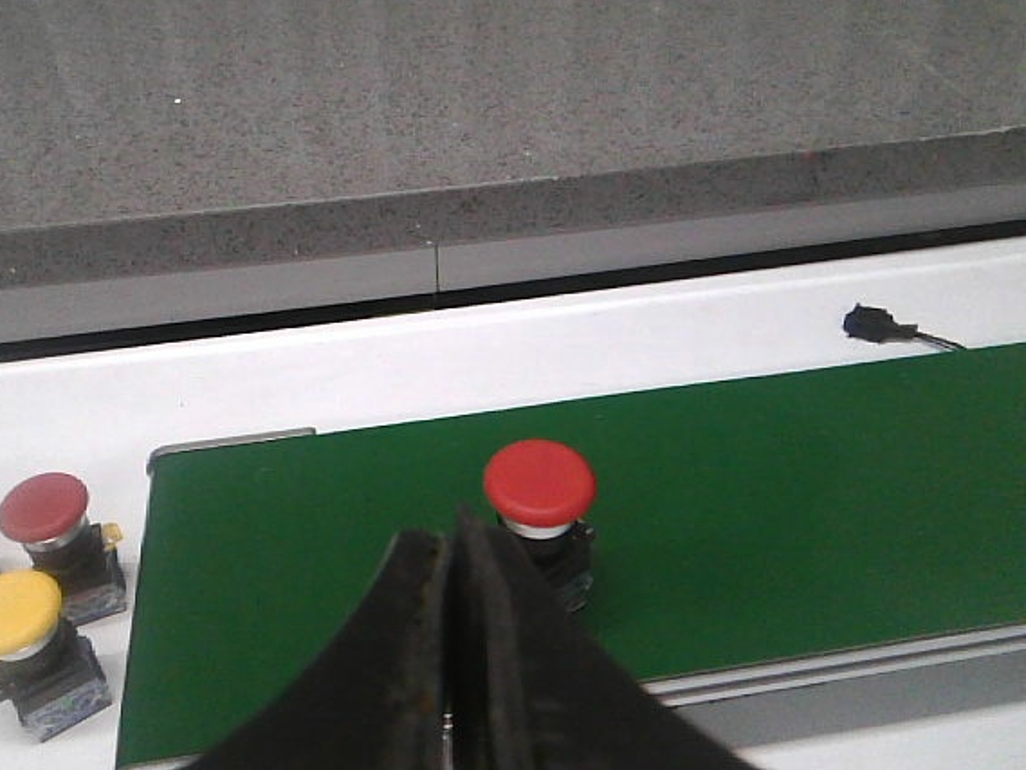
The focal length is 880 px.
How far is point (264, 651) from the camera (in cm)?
34.3
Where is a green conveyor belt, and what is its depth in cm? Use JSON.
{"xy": [792, 514], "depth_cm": 38.0}
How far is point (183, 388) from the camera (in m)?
0.55
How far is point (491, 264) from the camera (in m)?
0.59
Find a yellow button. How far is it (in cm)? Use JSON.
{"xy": [9, 614], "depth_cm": 35.2}
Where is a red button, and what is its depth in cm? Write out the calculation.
Pixel: (540, 482)
Endpoints: (484, 484), (595, 484)
Span in pixels = 595 − 484 = 111 px
Actual span ≈ 4.0 cm
Distance = focal length × actual span ÷ span in pixels = 880 × 4.0 ÷ 111 = 31.7 cm
